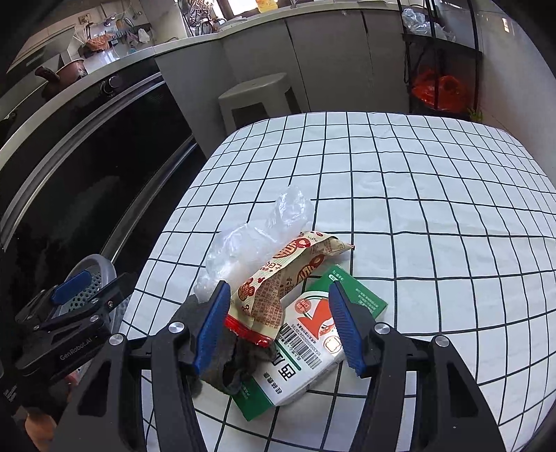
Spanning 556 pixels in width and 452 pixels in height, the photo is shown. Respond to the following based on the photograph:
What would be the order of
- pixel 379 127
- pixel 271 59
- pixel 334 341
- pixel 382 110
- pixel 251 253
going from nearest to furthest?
pixel 334 341, pixel 251 253, pixel 379 127, pixel 271 59, pixel 382 110

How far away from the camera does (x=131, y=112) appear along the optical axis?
1.421 ft

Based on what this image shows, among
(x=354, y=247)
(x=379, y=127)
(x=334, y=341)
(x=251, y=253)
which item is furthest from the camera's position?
(x=379, y=127)

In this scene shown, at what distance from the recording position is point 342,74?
76.2 cm

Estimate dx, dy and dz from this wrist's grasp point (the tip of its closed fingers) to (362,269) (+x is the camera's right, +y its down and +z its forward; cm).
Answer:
(6.9, -0.9, 3.9)

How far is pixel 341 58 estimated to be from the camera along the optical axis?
694 mm

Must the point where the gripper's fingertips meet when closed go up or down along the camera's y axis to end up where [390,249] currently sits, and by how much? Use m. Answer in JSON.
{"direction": "up", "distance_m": 0.026}

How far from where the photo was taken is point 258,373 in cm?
11.7

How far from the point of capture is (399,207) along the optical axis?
19.4 cm

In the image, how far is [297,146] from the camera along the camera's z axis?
31.7cm

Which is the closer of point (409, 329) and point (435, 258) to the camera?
point (409, 329)

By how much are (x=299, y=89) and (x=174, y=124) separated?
655 millimetres

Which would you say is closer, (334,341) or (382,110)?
(334,341)

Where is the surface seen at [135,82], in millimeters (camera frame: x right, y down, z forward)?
(-437, -469, 407)

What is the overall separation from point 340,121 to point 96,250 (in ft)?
2.047

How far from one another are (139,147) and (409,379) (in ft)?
2.413

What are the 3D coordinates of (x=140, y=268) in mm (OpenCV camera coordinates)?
(-413, 94, 538)

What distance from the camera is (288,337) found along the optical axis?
128 millimetres

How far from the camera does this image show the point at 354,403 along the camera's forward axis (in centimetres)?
10.7

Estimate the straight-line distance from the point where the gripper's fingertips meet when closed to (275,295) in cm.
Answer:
0.4

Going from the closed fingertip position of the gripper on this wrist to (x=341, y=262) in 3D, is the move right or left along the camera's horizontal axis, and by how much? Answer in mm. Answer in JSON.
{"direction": "right", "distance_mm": 53}

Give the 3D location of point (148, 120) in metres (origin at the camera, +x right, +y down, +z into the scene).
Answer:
(-0.406, -0.364, 0.499)

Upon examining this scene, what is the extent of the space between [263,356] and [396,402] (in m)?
0.094

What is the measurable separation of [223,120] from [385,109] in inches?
31.03

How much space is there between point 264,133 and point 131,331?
0.388 m

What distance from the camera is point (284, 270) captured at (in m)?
0.135

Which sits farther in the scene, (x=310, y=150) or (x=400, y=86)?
(x=400, y=86)
